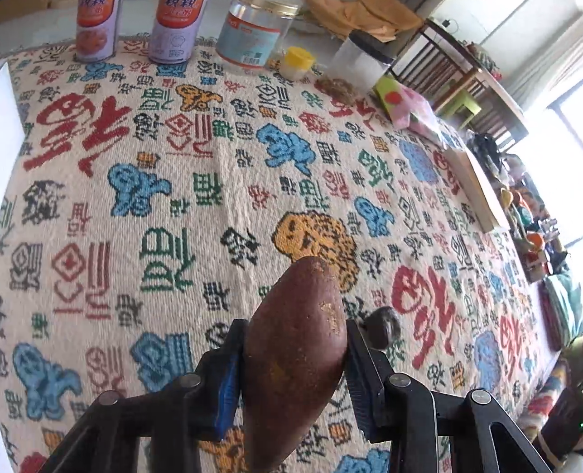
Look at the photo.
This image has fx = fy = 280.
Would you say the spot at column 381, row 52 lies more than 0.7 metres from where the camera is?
no

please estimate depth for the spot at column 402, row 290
~29.3 centimetres

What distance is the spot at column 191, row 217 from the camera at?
~22.6 centimetres

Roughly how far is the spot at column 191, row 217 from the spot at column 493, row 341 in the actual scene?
~45.7 centimetres

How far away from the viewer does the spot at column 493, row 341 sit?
~33.6 centimetres

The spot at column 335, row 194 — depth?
~31.3 centimetres

